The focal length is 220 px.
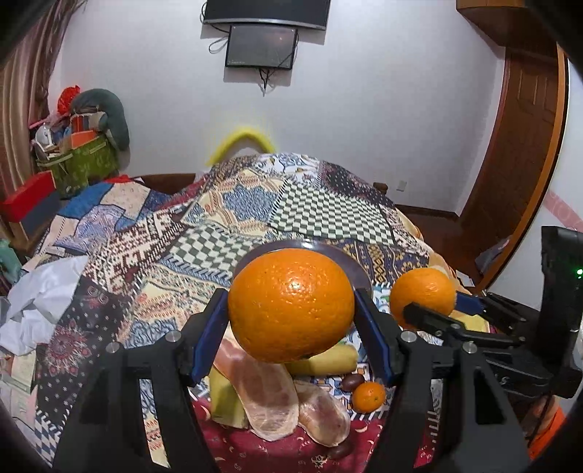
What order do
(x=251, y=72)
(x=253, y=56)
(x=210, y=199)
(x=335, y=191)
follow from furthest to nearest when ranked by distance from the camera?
1. (x=251, y=72)
2. (x=253, y=56)
3. (x=335, y=191)
4. (x=210, y=199)

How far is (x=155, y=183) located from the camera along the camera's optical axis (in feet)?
2.672

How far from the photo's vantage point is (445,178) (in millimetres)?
1683

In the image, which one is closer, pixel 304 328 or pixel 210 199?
pixel 304 328

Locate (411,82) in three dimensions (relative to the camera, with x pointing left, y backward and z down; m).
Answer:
(-0.854, -1.155, -1.089)

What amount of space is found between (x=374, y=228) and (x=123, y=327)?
0.491 m

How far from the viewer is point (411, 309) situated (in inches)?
5.83

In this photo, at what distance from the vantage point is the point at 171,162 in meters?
1.353

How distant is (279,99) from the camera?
121.5 centimetres

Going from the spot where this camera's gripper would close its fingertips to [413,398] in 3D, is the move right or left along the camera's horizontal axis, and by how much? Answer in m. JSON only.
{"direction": "right", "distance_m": 0.035}

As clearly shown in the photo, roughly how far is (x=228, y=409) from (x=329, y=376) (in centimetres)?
11.5

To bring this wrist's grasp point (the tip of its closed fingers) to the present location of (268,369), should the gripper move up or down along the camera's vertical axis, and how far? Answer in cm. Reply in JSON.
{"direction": "down", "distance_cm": 8.1}

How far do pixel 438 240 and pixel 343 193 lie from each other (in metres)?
1.504

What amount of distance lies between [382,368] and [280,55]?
141.3 cm

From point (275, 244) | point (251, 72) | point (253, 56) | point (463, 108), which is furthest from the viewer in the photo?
point (463, 108)

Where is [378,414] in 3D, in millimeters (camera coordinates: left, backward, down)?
(-88, -161, 184)

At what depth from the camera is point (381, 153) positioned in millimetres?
1507

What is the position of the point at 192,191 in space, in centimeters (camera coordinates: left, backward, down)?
(28.2, -58.0, -12.3)

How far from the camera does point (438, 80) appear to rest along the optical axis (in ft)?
3.697

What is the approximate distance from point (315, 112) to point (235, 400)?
1.484 m

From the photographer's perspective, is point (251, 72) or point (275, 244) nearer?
point (275, 244)

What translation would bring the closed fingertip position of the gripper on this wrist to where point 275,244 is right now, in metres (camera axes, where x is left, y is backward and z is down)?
(0.028, -0.237, -0.018)

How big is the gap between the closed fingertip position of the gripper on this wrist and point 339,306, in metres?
0.041

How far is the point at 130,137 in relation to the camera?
116.9 centimetres

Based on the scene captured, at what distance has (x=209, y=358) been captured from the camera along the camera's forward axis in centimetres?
7.6

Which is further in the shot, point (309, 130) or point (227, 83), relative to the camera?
point (309, 130)

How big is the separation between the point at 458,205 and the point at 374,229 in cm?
213.0
